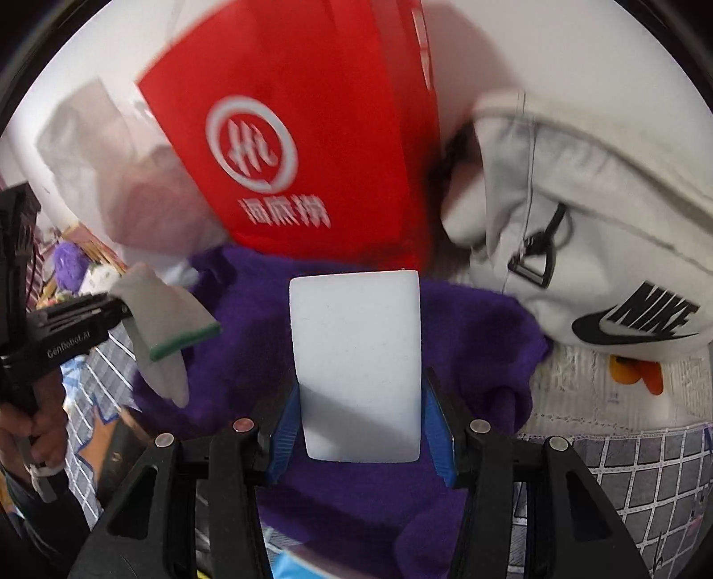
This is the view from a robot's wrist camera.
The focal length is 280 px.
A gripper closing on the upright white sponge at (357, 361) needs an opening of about 4.9 cm.
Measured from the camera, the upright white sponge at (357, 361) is 10.2 cm away.
